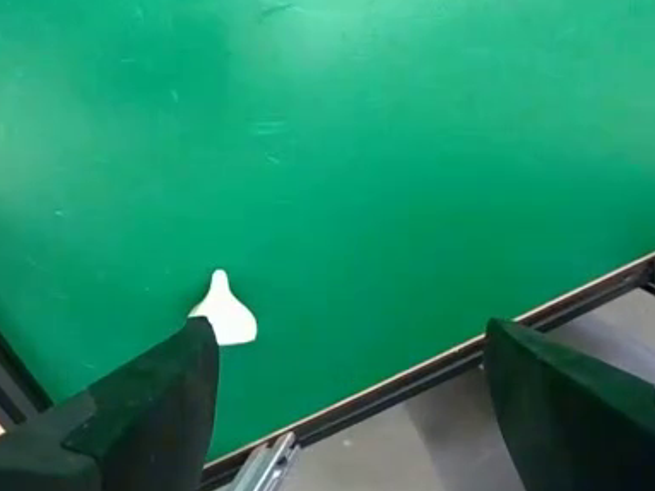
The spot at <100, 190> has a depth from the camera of 0.261 m.
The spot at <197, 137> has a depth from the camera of 0.266 m.
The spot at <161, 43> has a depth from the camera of 0.244 m.
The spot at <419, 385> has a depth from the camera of 0.378 m.
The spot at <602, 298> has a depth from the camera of 0.398 m.
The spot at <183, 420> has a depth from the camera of 0.083 m.
